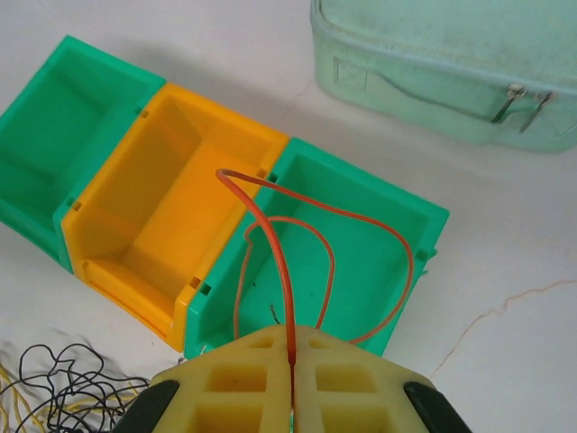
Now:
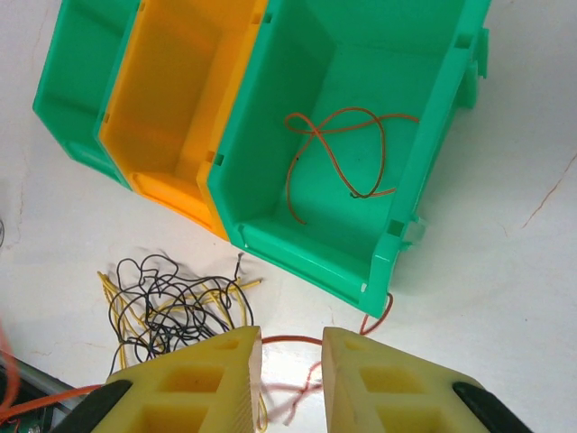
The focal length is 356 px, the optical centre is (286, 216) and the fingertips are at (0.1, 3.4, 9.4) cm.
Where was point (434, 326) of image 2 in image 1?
out of view
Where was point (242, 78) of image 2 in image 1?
[240, 220]
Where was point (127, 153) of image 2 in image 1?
[85, 241]
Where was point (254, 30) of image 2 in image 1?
[259, 182]
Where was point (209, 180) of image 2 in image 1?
[191, 305]
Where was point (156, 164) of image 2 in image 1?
[107, 252]
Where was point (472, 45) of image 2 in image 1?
[426, 260]
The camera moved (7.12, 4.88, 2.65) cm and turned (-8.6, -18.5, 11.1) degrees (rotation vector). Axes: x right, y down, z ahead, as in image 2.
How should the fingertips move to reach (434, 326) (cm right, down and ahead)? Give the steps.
Same point in image 1: out of view, so can't triangulate
Depth ≈ 22.4 cm
Right of the camera = (x - centre x) × depth / focal length = (434 - 286) × 22.4 / 356 = 9.3 cm
Down from the camera = (y - centre y) × depth / focal length = (326 - 216) × 22.4 / 356 = 6.9 cm
Offset = (right, down, depth) - fingertips = (9.3, 6.9, 22.4) - (0.1, 3.4, 9.4) = (9.2, 3.5, 13.0) cm
Between the fingers? no
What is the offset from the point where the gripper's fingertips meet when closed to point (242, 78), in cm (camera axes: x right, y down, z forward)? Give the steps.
Same point in image 1: (240, 220)
Lens distortion: small
With the camera's turn undone = (240, 220) rotated by (8.6, 18.5, -11.1) degrees = (352, 163)
Disparity in x = 352 - 242 = 110 px
Pixels from centre = 352 - 286 = 66 px
Depth = (focal length × move right - pixels from centre × move ahead) / disparity = (356 × 7.12 - 66 × 2.65) / 110 = (2534.72 - 174.9) / 110 = 2359.82 / 110 = 21.5 cm
Right of the camera = (x - centre x) × depth / focal length = (242 - 286) × 21.5 / 356 = -2.7 cm
Down from the camera = (y - centre y) × depth / focal length = (78 - 216) × 21.5 / 356 = -8.3 cm
Offset = (right, down, depth) - fingertips = (-2.7, -8.3, 21.5) - (0.1, 3.4, 9.4) = (-2.8, -11.7, 12.1) cm
Between the fingers? no
